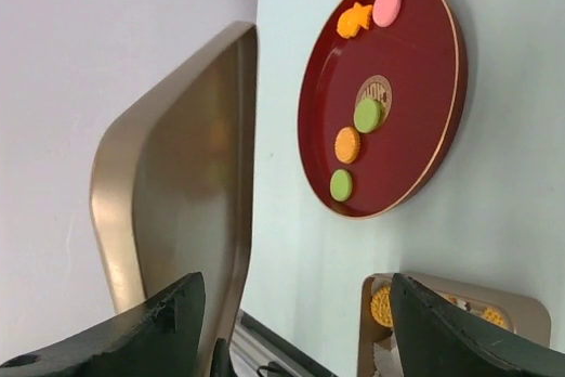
(1) Would the part of the plate at (436, 100) survive a crop that discards the right half of the image?
Solution: No.
(2) Does the part of the box at (528, 317) lie within pixel columns 0 to width / 2?
Solution: No.
